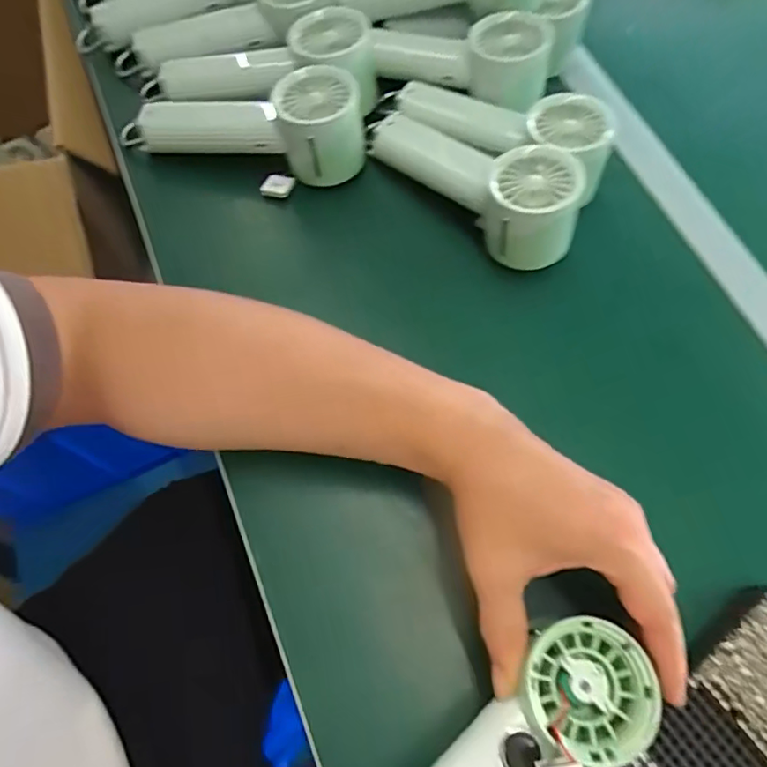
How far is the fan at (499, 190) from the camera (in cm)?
41.9
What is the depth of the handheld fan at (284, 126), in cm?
43.8
